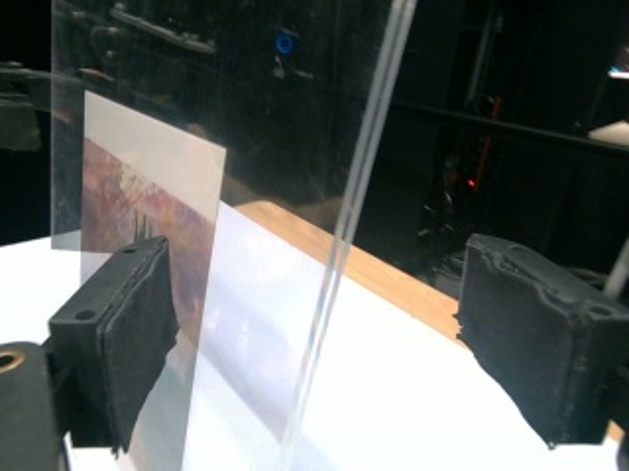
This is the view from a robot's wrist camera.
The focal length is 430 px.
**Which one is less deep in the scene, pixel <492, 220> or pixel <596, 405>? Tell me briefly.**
Going with pixel <596, 405>.

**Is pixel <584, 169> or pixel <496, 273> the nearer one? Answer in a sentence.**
I'd say pixel <496, 273>.

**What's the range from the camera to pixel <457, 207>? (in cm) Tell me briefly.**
Approximately 196.8 cm.

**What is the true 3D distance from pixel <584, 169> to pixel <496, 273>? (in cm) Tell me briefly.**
~191.3 cm

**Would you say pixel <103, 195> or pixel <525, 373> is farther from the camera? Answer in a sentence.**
That would be pixel <103, 195>.

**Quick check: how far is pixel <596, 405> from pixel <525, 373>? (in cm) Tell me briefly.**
About 1.1 cm apart.

